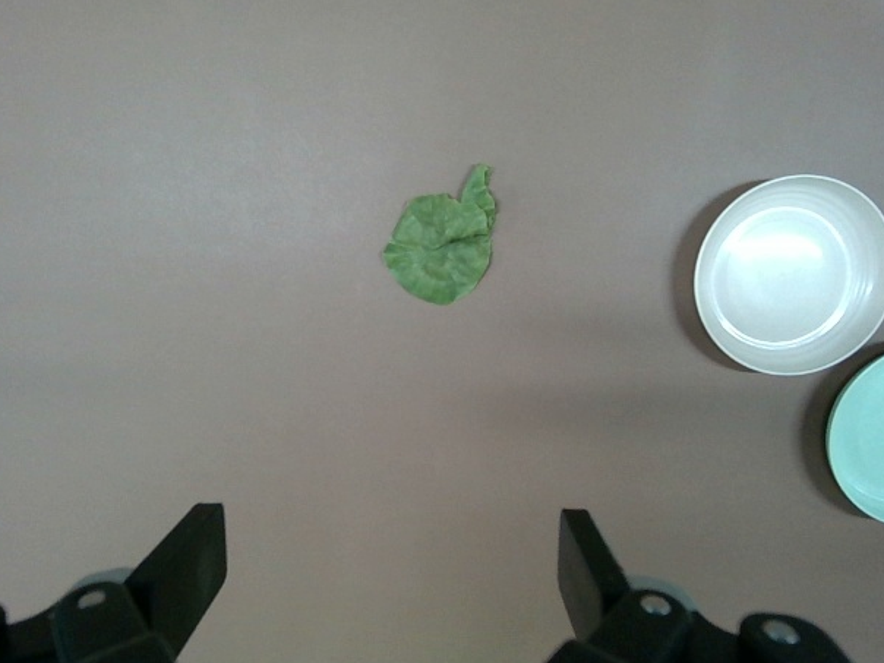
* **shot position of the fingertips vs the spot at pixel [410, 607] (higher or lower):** Higher.
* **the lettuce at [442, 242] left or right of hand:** Right.
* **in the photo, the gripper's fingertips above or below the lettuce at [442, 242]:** Below.
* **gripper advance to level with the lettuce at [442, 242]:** 42.2 centimeters.
